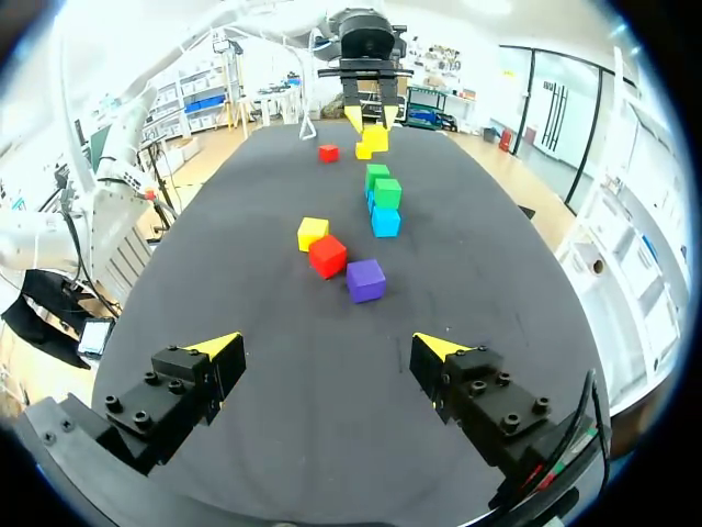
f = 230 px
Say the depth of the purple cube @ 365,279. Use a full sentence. The purple cube @ 365,279 sits 216 millimetres from the camera.
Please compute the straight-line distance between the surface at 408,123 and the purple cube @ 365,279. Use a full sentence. Between the surface at 408,123 and the purple cube @ 365,279, the distance is 4130 millimetres.
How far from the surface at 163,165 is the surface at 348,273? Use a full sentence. From the surface at 348,273 to the surface at 163,165 it is 3172 millimetres.
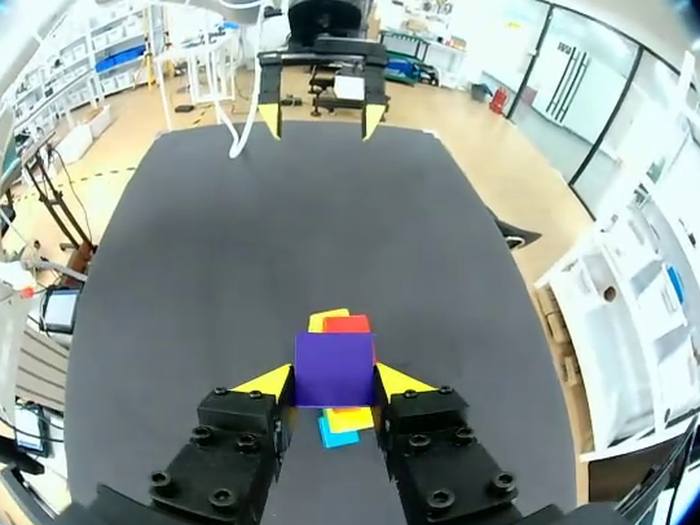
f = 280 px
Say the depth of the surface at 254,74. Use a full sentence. The surface at 254,74 sits 2798 millimetres from the camera.
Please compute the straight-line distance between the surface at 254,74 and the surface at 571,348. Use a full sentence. Between the surface at 254,74 and the surface at 571,348, the distance is 4206 millimetres.
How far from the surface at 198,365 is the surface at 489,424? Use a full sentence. From the surface at 489,424 to the surface at 198,365 it is 337 millimetres.
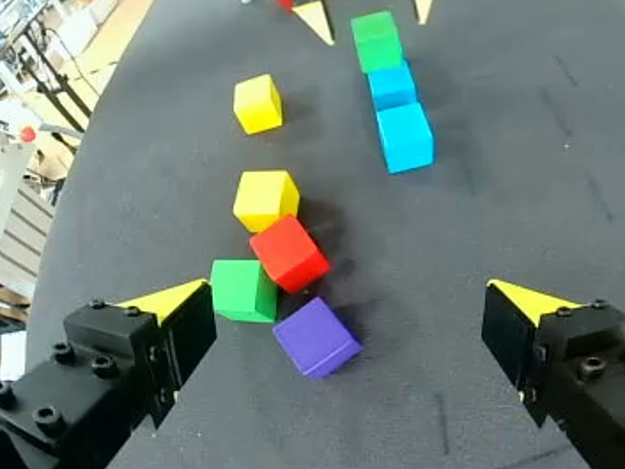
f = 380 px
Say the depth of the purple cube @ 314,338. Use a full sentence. The purple cube @ 314,338 sits 179 millimetres from the camera.
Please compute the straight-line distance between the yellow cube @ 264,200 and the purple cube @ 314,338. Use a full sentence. Between the yellow cube @ 264,200 and the purple cube @ 314,338, the distance is 87 millimetres.
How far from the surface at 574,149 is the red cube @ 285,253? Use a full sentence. From the red cube @ 285,253 to the surface at 574,149 it is 202 millimetres.
